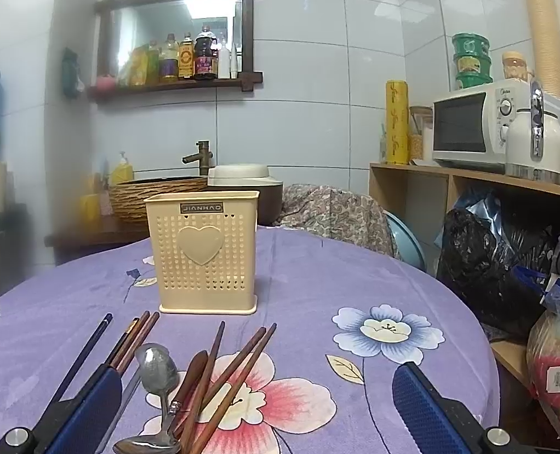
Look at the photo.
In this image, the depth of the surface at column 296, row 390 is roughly 10.8 inches.
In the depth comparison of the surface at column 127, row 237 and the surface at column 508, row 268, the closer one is the surface at column 508, row 268.
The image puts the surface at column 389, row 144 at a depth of 51.6 inches.
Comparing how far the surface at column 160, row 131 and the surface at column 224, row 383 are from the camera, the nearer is the surface at column 224, row 383.
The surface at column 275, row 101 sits 55.3 inches from the camera.
